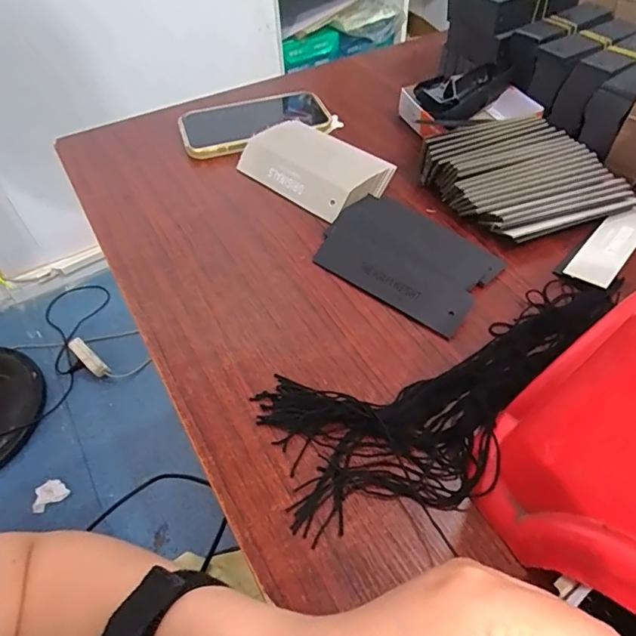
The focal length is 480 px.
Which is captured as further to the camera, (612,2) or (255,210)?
(612,2)

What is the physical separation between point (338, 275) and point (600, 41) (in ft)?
1.191

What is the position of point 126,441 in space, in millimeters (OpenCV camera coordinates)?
(-450, 290, 1140)

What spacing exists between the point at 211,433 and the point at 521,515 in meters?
0.179

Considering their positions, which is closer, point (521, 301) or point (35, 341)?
point (521, 301)

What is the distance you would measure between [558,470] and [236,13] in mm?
1215

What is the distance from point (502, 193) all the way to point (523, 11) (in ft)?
0.767

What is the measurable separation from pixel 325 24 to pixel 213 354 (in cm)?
135.8

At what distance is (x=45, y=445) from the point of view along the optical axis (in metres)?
1.146

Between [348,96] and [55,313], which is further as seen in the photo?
[55,313]

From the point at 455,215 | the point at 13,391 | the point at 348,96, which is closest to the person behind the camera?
the point at 455,215

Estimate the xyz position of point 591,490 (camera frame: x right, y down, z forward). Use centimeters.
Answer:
(11.3, 7.1, 20.1)

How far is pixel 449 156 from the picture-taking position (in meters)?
0.410

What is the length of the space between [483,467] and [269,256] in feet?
0.740

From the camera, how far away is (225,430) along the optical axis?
0.298 m

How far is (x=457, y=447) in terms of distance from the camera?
28.0cm

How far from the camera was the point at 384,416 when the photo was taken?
28.9 centimetres

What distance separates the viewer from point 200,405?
1.018 feet

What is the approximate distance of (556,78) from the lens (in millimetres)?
466

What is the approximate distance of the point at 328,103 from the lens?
0.532 metres

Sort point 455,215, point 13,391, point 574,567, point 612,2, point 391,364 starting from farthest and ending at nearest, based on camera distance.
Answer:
point 13,391, point 612,2, point 455,215, point 391,364, point 574,567

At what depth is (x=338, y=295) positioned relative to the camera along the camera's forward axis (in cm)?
36.7

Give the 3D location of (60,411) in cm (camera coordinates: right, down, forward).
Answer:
(-62.6, 22.7, 118.1)
